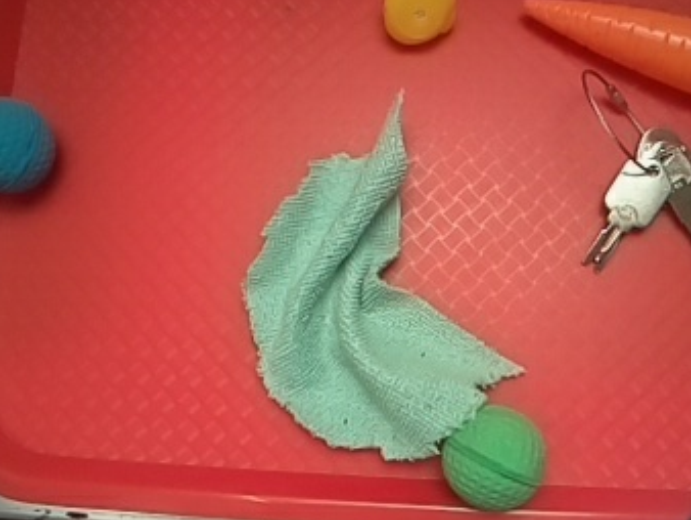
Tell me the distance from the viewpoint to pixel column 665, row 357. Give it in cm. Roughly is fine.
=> 30 centimeters
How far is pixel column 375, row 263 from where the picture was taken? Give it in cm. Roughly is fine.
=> 30 centimeters
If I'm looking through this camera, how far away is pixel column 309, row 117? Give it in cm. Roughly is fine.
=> 33 centimeters
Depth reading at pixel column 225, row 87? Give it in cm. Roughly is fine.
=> 34 centimeters
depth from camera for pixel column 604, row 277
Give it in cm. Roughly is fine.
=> 31 centimeters
